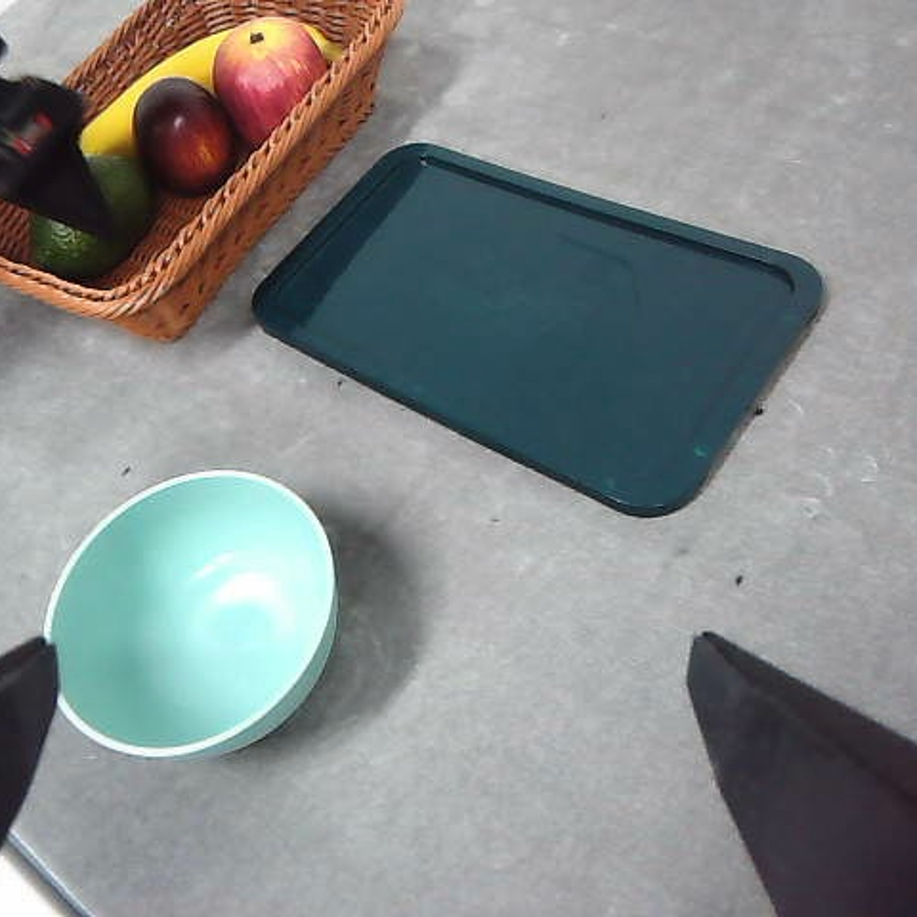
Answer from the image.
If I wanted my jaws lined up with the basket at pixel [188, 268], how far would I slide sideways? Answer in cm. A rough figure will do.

Maybe 10 cm to the left.

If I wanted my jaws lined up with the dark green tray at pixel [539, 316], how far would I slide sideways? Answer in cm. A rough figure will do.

Maybe 9 cm to the right.

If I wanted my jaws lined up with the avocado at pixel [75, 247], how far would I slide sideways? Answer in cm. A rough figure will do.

Maybe 17 cm to the left.

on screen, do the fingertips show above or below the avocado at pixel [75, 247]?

In the picture, the fingertips are below the avocado at pixel [75, 247].

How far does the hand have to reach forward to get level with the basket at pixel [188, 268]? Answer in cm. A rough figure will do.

Close to 35 cm.

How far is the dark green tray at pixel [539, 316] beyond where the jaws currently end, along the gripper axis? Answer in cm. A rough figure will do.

Estimated 34 cm.

